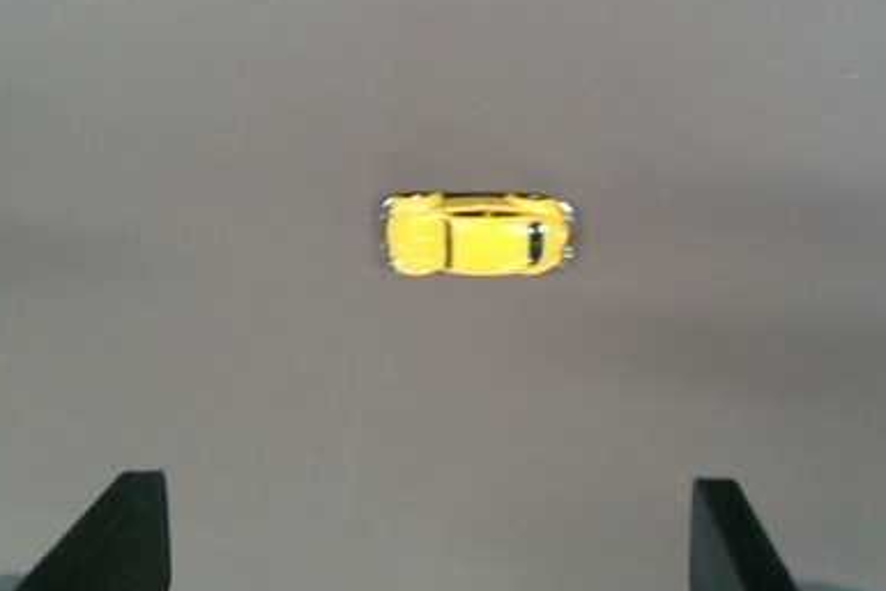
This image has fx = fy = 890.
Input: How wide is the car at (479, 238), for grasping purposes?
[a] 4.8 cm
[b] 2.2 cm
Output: a
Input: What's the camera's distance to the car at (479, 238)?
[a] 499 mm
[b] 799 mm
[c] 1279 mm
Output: a
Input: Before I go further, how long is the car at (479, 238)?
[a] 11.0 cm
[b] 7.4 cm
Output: a
